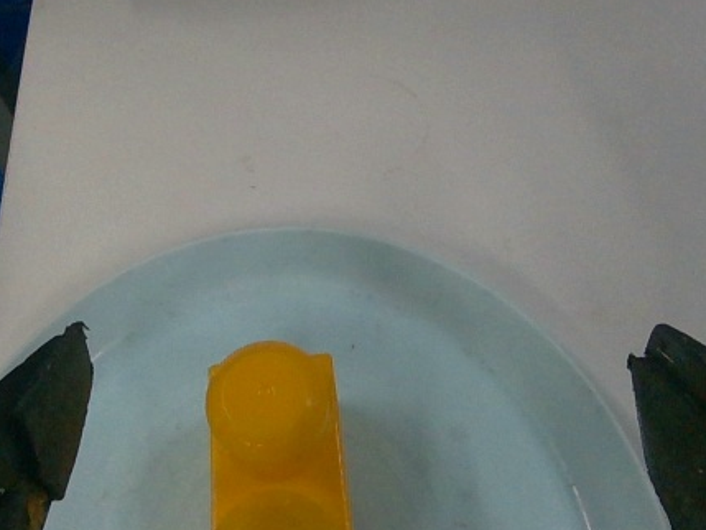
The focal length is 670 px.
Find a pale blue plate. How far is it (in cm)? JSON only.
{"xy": [453, 361], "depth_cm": 19.9}
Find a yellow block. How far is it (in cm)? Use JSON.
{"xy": [274, 469], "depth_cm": 13.5}
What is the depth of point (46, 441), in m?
0.085
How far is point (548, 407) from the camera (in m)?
0.183
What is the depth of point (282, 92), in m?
0.282
